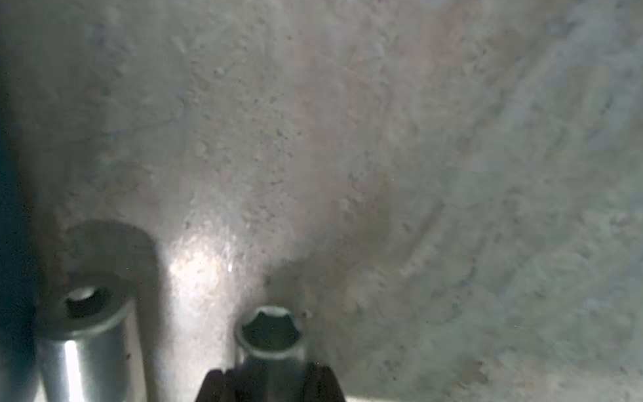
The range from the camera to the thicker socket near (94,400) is 8.6 cm.
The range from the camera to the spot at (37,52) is 7.5 cm.
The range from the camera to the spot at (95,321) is 8.3 cm.
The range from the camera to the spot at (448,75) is 7.8 cm.
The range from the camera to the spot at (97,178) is 8.5 cm.
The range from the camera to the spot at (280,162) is 8.4 cm.
